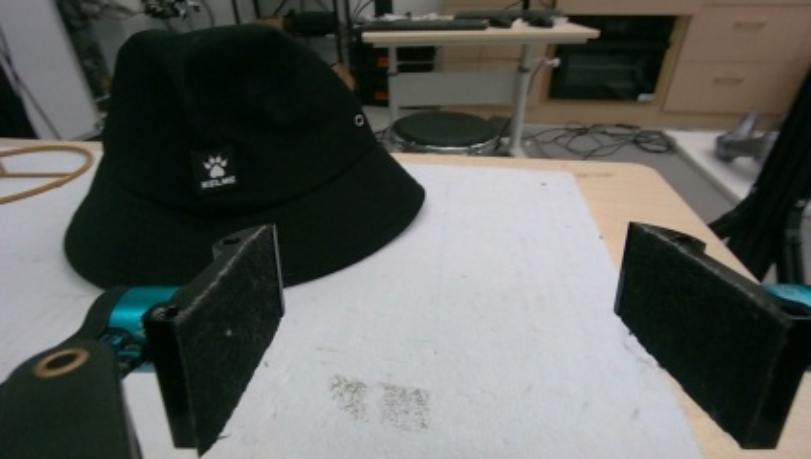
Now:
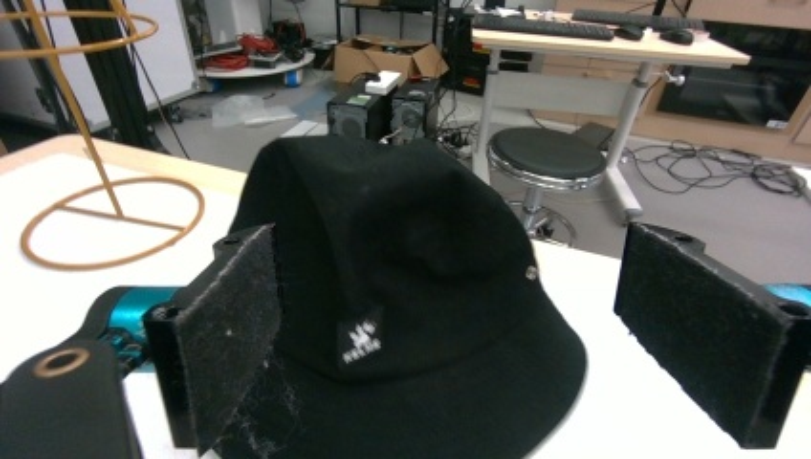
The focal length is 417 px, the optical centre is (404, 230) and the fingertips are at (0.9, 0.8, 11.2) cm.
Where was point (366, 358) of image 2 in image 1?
[223, 188]
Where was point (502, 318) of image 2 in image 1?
[340, 157]
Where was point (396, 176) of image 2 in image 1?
[223, 37]
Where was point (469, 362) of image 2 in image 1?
[316, 191]
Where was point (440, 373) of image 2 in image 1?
[293, 202]
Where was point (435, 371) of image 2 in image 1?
[288, 201]
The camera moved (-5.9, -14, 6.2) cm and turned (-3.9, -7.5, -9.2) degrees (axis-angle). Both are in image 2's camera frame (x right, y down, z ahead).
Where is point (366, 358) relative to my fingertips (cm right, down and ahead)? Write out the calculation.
Match in image 1: (223, 188)
Lens distortion: small
With the camera's turn undone = (223, 188) rotated by (3.9, 7.5, 9.2) degrees = (294, 138)
Shift in y = 138 - 358 = -220 px
Pixels from centre = 138 - 230 = -92 px
Depth = (focal length × move down - pixels from centre × move ahead) / shift = (417 × (-14) - (-92) × 6.2) / (-220) = (-5838 - (-570.4)) / (-220) = -5267.6 / (-220) = 23.9 cm
Right of the camera = (x - centre x) × depth / focal length = (366 - 404) × 23.9 / 417 = -2.2 cm
Down from the camera = (y - centre y) × depth / focal length = (358 - 230) × 23.9 / 417 = 7.3 cm
Offset = (right, down, depth) - fingertips = (-2.2, 7.3, 23.9) - (0.9, 0.8, 11.2) = (-3.1, 6.5, 12.7) cm
Would closing now pinch that exact spot? no
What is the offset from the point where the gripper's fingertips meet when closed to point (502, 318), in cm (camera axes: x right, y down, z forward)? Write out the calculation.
Match in image 1: (340, 157)
Lens distortion: small
With the camera's turn undone = (340, 157) rotated by (3.9, 7.5, 9.2) degrees = (409, 123)
Shift in y = 123 - 318 = -195 px
Pixels from centre = 123 - 230 = -107 px
Depth = (focal length × move down - pixels from centre × move ahead) / shift = (417 × (-14) - (-107) × 6.2) / (-195) = (-5838 - (-663.4)) / (-195) = -5174.6 / (-195) = 26.5 cm
Right of the camera = (x - centre x) × depth / focal length = (502 - 404) × 26.5 / 417 = 6.2 cm
Down from the camera = (y - centre y) × depth / focal length = (318 - 230) × 26.5 / 417 = 5.6 cm
Offset = (right, down, depth) - fingertips = (6.2, 5.6, 26.5) - (0.9, 0.8, 11.2) = (5.3, 4.8, 15.3) cm
Would closing now pinch that exact spot? no
